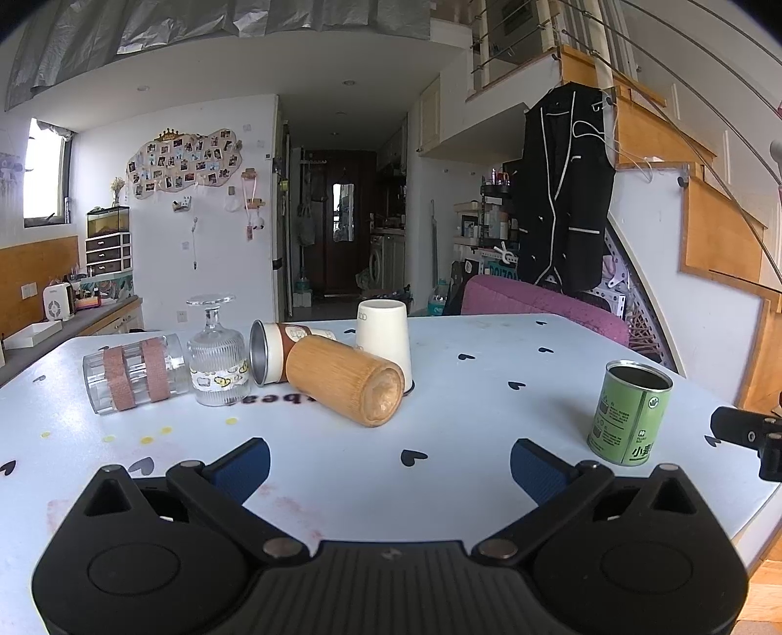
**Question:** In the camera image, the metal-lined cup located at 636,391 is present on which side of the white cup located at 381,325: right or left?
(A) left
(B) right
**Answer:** (B)

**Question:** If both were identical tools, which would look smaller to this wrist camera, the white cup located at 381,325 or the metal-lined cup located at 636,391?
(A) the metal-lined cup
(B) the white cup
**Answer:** (B)

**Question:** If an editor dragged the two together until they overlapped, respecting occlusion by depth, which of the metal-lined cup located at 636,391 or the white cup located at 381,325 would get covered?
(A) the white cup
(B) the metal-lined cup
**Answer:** (A)

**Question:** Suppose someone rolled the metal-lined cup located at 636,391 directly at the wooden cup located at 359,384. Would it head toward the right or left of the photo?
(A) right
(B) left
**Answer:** (B)

